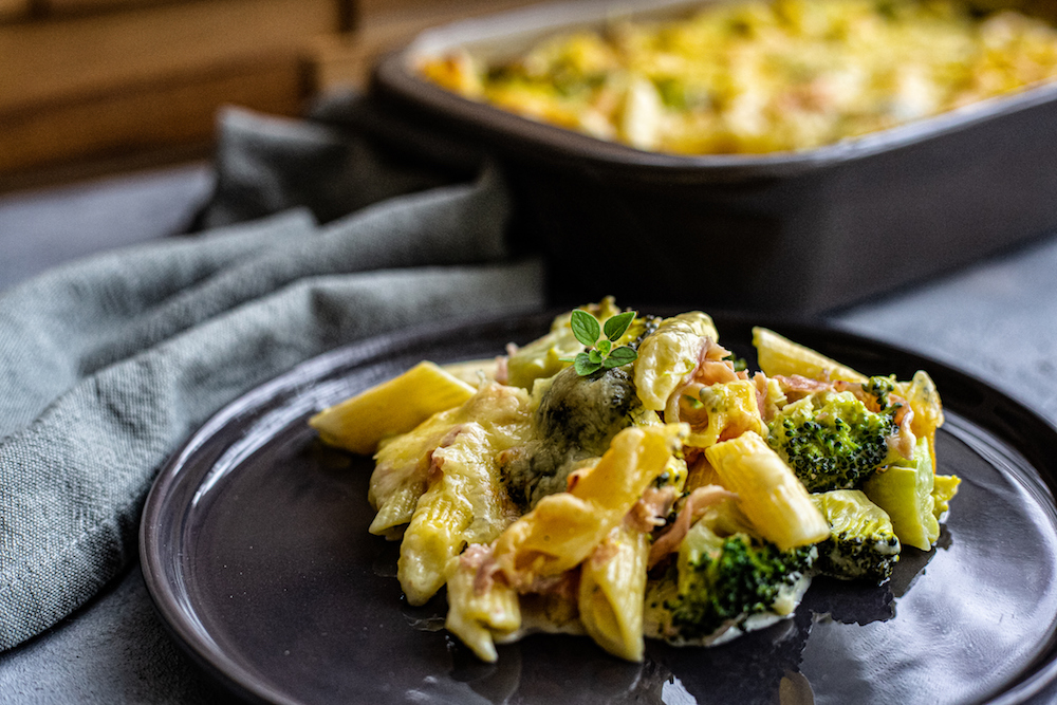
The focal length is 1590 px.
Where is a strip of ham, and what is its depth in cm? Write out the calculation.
Position in the image: (686, 520)
Edge pixels: (647, 564), (718, 485)
Size in pixels = √((718 - 647)² + (564 - 485)²) = 106 px
Actual size ≈ 2.3 cm
Depth = focal length · actual size / size in pixels = 1590 · 2.3 / 106 = 34.5 cm
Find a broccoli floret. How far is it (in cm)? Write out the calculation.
Position in the image: (730, 583)
Edge pixels: (661, 607), (815, 554)
Size in pixels = √((815 - 661)² + (607 - 554)²) = 163 px
Actual size ≈ 3.5 cm
Depth = focal length · actual size / size in pixels = 1590 · 3.5 / 163 = 34.1 cm
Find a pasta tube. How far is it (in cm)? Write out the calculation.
Position in the image: (586, 506)
Edge pixels: (505, 574), (683, 424)
Size in pixels = √((683 - 505)² + (574 - 424)²) = 233 px
Actual size ≈ 5.0 cm
Depth = focal length · actual size / size in pixels = 1590 · 5.0 / 233 = 34.1 cm
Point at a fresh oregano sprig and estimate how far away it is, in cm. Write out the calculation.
Position in the image: (601, 346)
Edge pixels: (575, 368), (633, 311)
Size in pixels = √((633 - 575)² + (368 - 311)²) = 81 px
Actual size ≈ 1.9 cm
Depth = focal length · actual size / size in pixels = 1590 · 1.9 / 81 = 37.3 cm
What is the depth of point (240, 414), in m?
0.421
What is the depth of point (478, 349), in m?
0.461
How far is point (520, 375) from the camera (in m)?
0.403
